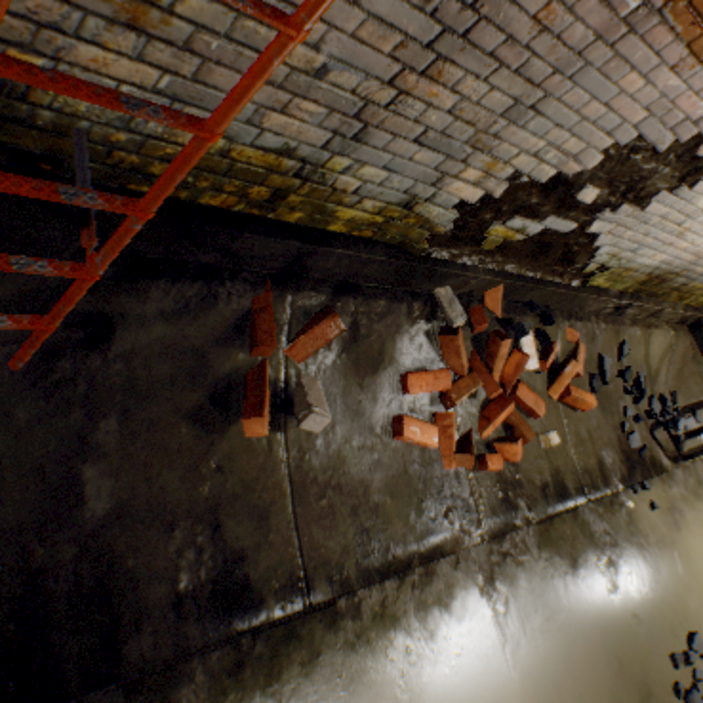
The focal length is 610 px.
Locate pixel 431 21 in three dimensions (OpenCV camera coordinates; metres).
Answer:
(0.24, -1.00, 1.73)

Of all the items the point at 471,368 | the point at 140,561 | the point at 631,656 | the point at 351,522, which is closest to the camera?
the point at 140,561

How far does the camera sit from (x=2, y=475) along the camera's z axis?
83.0 inches

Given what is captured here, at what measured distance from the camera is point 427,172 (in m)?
2.51

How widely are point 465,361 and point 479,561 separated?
3.68 ft

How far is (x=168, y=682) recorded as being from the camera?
7.75 ft

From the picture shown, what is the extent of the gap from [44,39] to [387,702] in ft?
9.17

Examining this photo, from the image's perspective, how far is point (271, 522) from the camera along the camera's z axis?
268cm

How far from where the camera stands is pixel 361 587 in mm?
2856

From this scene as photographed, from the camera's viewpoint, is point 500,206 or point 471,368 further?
point 471,368

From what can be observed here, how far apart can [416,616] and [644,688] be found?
2.03 metres

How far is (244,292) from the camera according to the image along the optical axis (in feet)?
8.68

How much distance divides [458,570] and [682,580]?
2.72 metres

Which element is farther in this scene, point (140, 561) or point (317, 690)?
point (317, 690)

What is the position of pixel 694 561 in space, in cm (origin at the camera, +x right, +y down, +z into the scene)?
(299, 180, 524)

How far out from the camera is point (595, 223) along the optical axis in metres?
3.40

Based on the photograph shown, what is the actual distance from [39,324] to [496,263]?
8.36ft

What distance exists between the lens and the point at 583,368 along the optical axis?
4.80 m

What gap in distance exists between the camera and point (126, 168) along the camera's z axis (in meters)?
2.08

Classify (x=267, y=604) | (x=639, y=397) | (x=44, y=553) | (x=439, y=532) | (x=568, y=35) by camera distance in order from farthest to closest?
(x=639, y=397)
(x=439, y=532)
(x=267, y=604)
(x=44, y=553)
(x=568, y=35)

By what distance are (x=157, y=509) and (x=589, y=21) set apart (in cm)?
229

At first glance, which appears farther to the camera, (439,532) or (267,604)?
(439,532)

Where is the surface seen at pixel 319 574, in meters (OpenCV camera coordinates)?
(-0.11, 0.91, 2.74)
